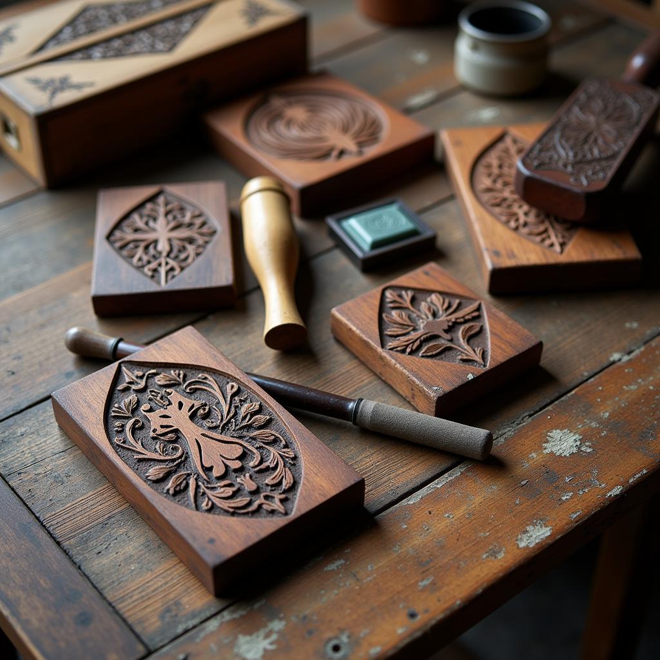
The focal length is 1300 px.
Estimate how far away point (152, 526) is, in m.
0.677
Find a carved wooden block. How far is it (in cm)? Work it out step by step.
Position in the image: (205, 457)
Opposite edges: (86, 378), (313, 525)
Size in the image = √((313 − 86)² + (525 − 378)²) = 270 px
Real size ≈ 14.2 cm
Depth = focal length × real size ÷ size in the image = 1300 × 14.2 ÷ 270 = 68.4 cm
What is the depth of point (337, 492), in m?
0.663
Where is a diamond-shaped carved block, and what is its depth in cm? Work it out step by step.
Position in the image: (434, 339)
Opposite edges: (330, 313), (537, 363)
Size in the image = √((537 − 330)² + (363 − 313)²) = 213 px
Real size ≈ 12.3 cm
Depth = focal length × real size ÷ size in the image = 1300 × 12.3 ÷ 213 = 75.1 cm
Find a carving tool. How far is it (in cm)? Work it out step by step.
Position in the image: (325, 403)
Opposite edges: (67, 337), (490, 446)
Size in the image = √((490 − 67)² + (446 − 337)²) = 437 px
Real size ≈ 24.0 cm
Depth = focal length × real size ÷ size in the image = 1300 × 24.0 ÷ 437 = 71.4 cm
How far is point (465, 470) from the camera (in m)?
0.708
